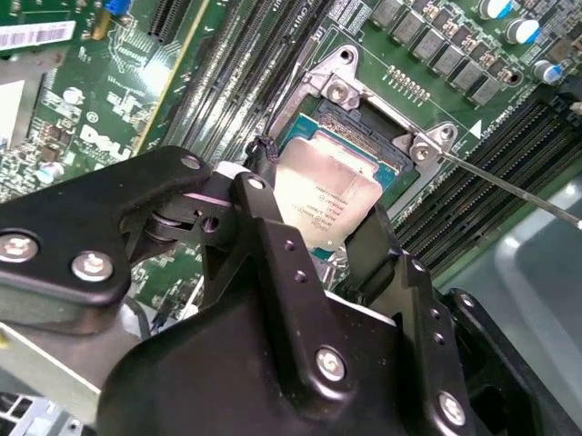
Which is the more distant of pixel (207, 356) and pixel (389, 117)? As for pixel (207, 356) and pixel (389, 117), the farther away is pixel (389, 117).
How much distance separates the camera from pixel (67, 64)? The z-distance from the camera to pixel (67, 64) is 6.2 in.
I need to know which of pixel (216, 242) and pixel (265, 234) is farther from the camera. Between pixel (265, 234) and pixel (216, 242), the one that lies farther from the camera is pixel (216, 242).
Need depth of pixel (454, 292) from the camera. From the lens, pixel (454, 292) is about 4.8 in away.
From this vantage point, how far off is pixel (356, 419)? Seen from the camera, pixel (356, 419) lies at a depth of 2.5 in.
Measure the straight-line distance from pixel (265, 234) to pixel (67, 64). The actual distance between pixel (265, 234) and pixel (67, 64) is close to 5.4 in.
